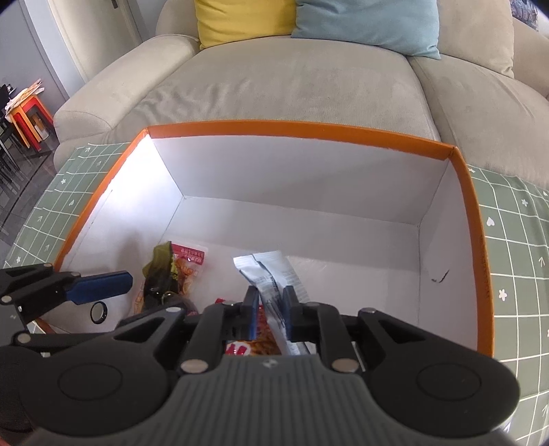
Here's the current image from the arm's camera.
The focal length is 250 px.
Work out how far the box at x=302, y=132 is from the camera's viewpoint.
19.8 cm
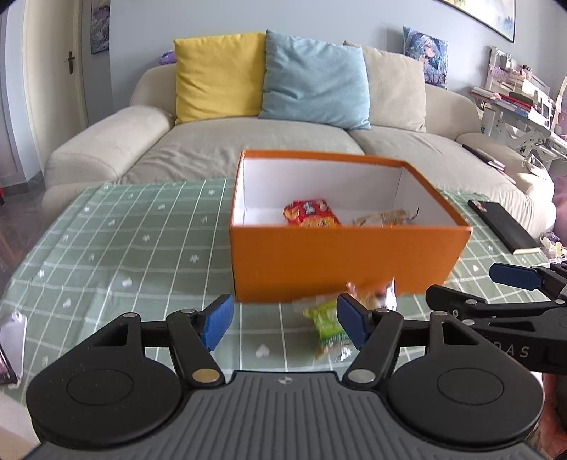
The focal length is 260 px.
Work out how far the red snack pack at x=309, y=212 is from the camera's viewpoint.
43.2 cm
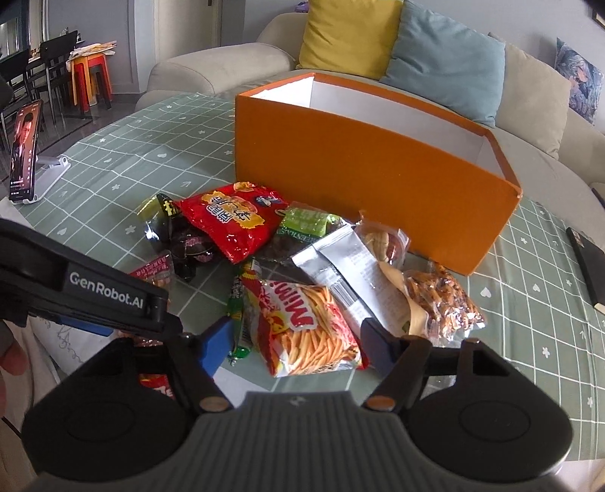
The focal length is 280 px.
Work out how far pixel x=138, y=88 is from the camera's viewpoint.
176.0 cm
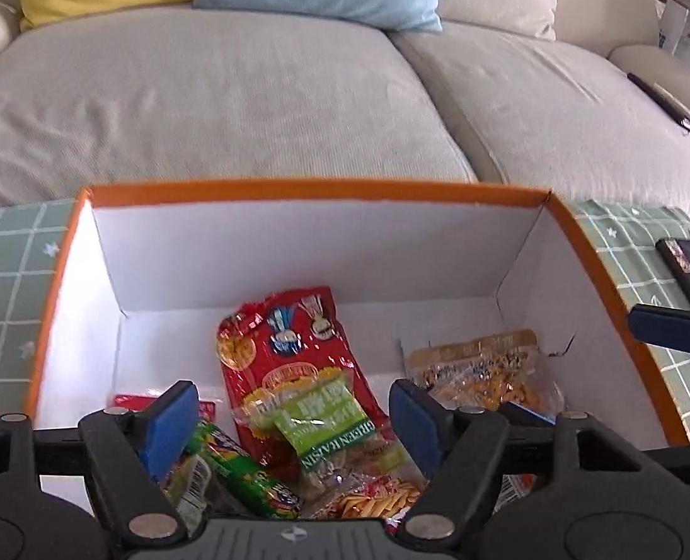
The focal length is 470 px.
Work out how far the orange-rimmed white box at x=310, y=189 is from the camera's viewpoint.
25.8 cm
